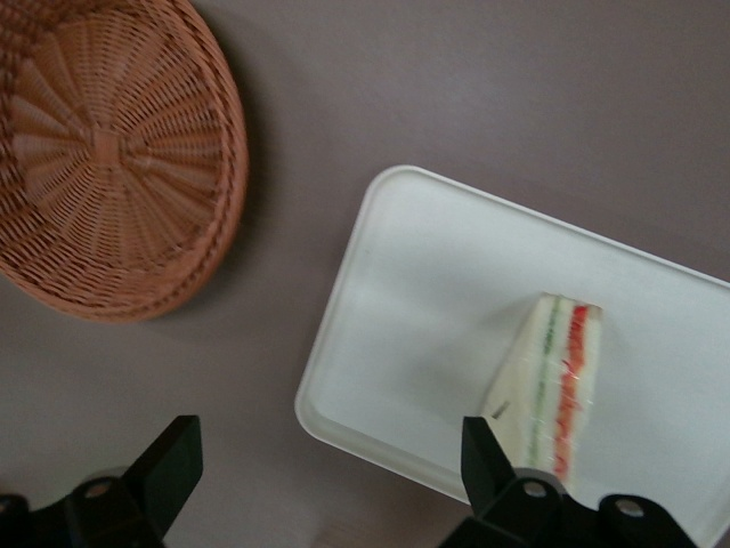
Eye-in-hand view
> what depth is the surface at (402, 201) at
Roughly 36.2 cm from the viewpoint.
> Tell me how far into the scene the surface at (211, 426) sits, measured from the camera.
That's 45.6 cm.
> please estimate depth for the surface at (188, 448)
About 13.8 cm.
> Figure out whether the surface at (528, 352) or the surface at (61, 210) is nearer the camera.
The surface at (528, 352) is closer to the camera.
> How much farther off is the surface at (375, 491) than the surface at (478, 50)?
That's about 10.8 cm.
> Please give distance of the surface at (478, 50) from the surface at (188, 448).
The distance is about 32.3 cm.
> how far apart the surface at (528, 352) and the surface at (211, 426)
approx 32.4 cm
